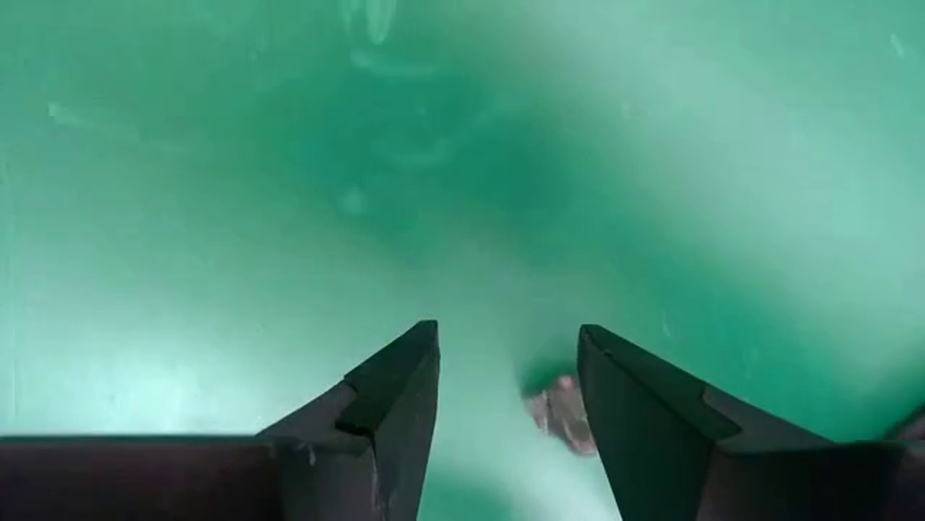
Does the small pale trinket seen at 557,413 lie on the left-hand or right-hand side of the gripper? Right, judging by the image.
My hand camera: how far up or down to the small pale trinket seen at 557,413 from my aim? 4.0cm down in the wrist view.
